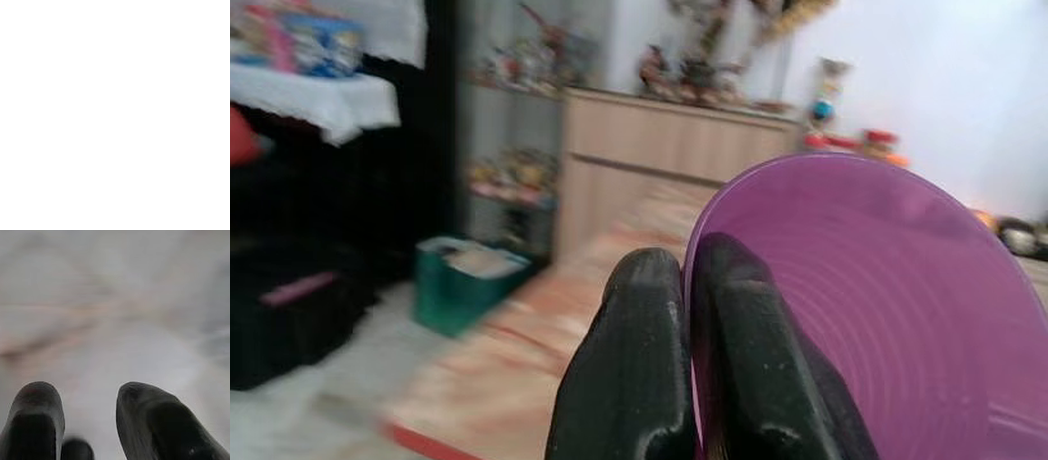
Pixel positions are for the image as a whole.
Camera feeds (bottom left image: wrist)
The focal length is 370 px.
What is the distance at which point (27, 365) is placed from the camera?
27.69 inches

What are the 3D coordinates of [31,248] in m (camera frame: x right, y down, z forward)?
(-0.180, -0.207, 0.785)

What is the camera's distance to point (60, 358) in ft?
2.35

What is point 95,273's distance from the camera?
795 mm

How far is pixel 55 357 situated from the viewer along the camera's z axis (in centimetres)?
71.5

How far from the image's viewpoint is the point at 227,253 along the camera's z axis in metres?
0.87

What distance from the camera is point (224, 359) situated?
2.609ft

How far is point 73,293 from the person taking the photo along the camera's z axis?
773 mm

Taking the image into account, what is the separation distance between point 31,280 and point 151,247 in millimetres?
272

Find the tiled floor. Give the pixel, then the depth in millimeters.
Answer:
(123, 265), 813 millimeters

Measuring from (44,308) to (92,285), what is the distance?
11.3cm

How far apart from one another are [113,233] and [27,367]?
0.35m

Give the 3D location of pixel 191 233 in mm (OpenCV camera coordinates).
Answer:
(162, -243, 864)

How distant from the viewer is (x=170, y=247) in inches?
33.32
